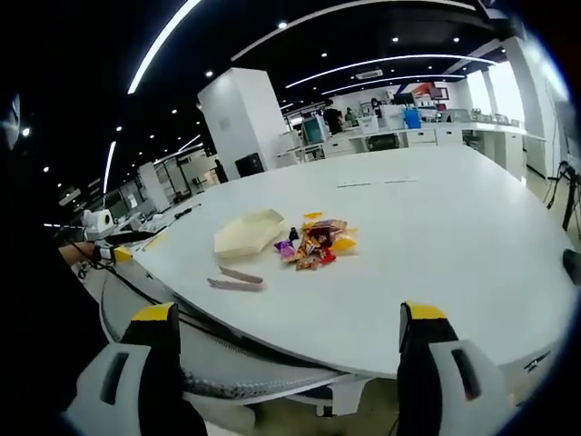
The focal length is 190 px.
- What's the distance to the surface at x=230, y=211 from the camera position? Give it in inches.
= 32.3
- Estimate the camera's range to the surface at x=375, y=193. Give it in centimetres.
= 51.7
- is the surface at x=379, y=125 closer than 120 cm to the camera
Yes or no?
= No
